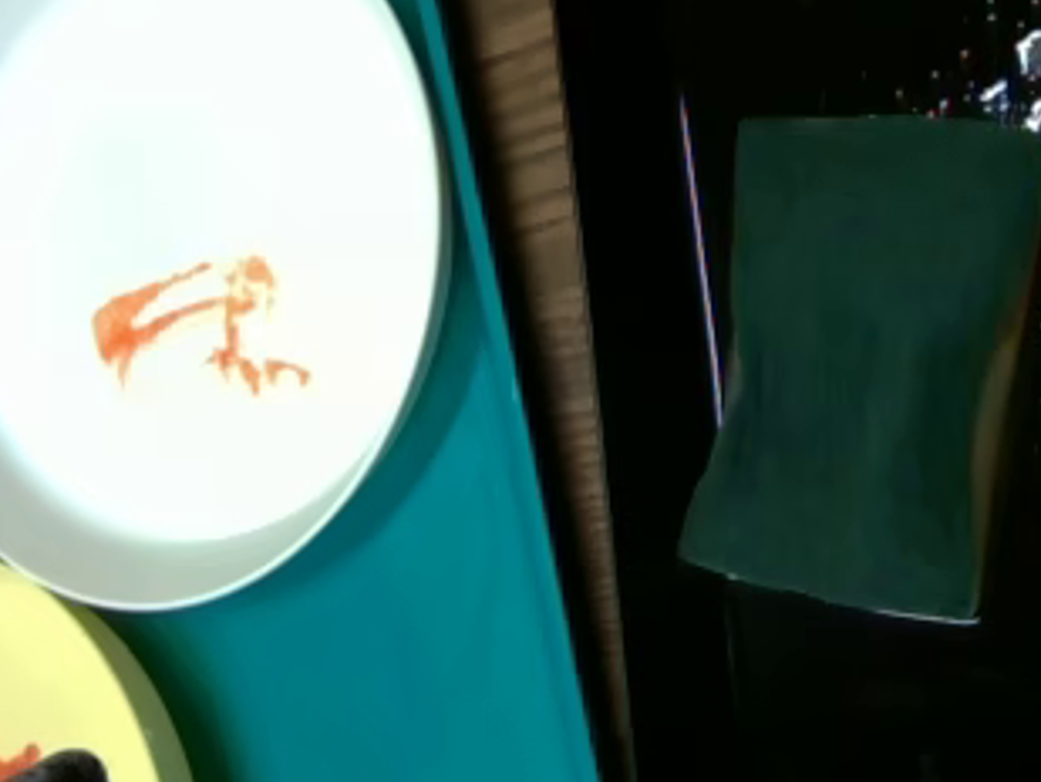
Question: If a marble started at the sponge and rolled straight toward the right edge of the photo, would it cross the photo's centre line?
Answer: no

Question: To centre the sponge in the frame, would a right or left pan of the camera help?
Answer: right

